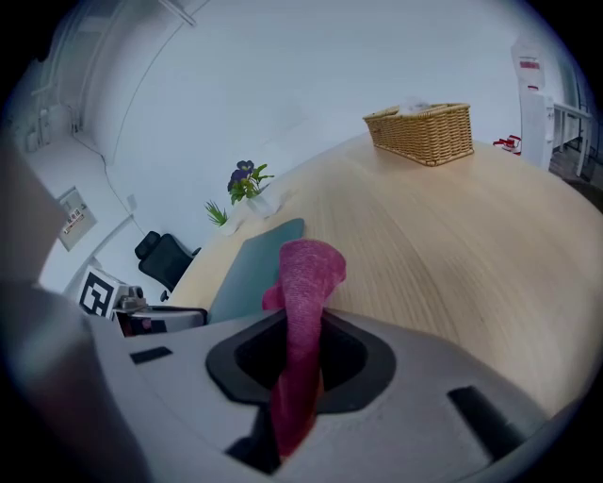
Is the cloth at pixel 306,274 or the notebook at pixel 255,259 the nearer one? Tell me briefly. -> Going with the cloth.
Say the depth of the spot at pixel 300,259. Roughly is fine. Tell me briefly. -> 11 cm from the camera.
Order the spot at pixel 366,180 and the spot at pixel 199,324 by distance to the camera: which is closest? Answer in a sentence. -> The spot at pixel 199,324 is closer to the camera.
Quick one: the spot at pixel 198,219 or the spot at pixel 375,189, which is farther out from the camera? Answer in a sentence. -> The spot at pixel 198,219 is the more distant one.
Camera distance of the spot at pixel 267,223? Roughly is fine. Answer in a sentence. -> I'd say 36 cm.
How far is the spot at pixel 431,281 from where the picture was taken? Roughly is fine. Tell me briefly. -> Approximately 9 cm.
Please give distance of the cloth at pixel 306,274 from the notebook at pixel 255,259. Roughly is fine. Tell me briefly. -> Around 16 cm, point to point.
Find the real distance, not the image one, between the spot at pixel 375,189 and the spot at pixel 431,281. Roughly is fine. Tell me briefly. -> About 18 cm.
